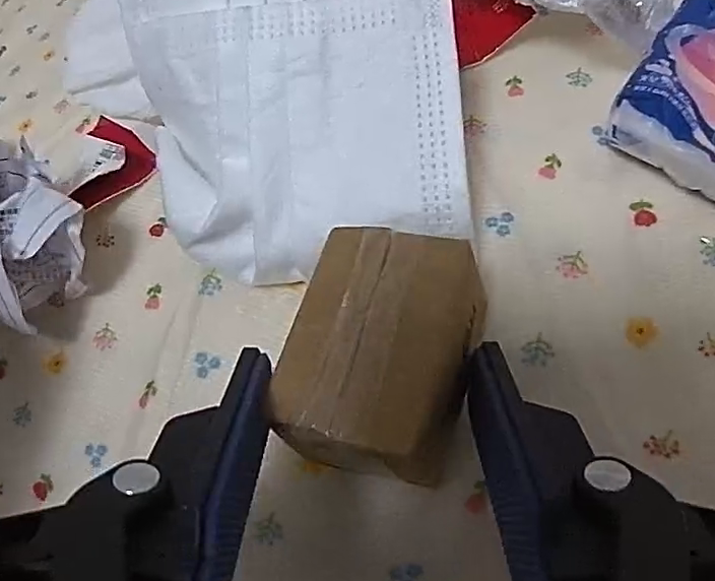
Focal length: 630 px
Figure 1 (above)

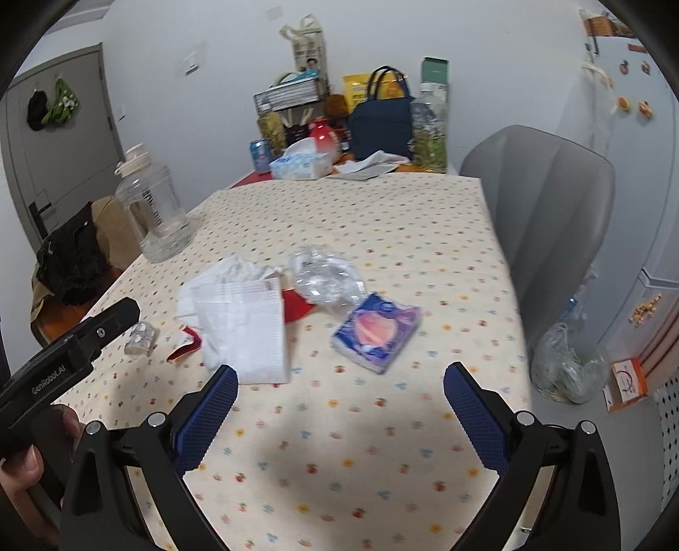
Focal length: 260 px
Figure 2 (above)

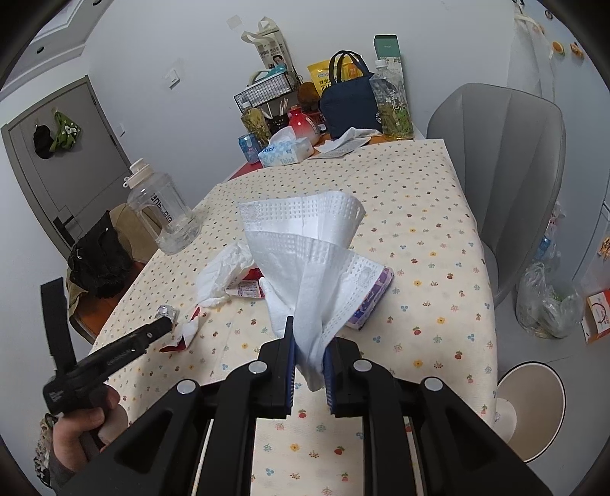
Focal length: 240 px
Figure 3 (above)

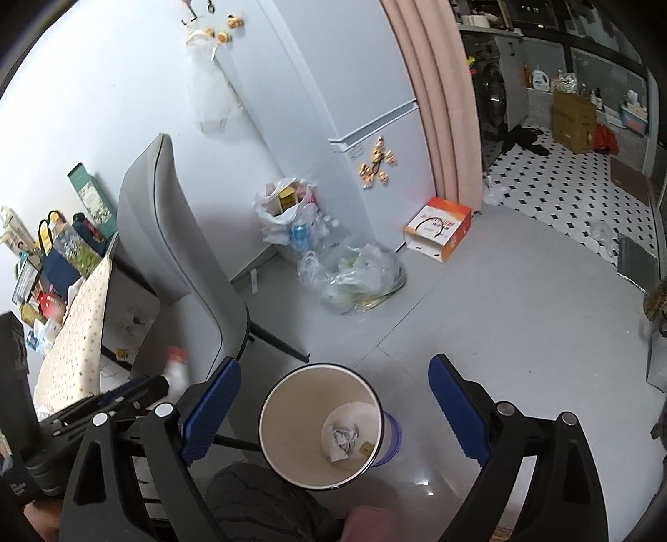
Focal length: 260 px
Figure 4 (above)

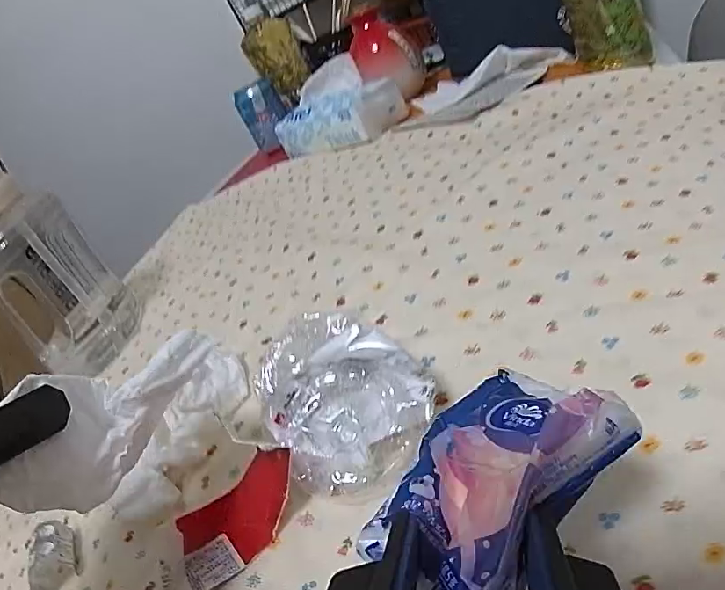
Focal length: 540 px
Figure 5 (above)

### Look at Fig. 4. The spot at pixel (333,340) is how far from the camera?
About 0.977 m.

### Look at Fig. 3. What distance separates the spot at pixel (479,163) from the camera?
Looks like 0.492 m.

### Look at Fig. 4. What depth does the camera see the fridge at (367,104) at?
It's 0.667 m away.

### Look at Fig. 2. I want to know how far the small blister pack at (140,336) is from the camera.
About 0.240 m from the camera.

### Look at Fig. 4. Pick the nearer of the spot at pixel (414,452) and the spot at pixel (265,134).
Looks like the spot at pixel (414,452).

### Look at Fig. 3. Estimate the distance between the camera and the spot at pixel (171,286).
It's 0.391 m away.

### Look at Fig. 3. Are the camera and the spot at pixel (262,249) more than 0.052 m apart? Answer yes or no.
yes

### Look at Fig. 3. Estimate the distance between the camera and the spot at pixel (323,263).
Looks like 0.103 m.

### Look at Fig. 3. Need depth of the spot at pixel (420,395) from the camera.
0.061 m from the camera.

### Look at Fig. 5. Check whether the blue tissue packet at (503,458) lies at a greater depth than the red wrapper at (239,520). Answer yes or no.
no

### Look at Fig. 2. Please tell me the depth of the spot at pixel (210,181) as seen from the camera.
Maybe 1.173 m.

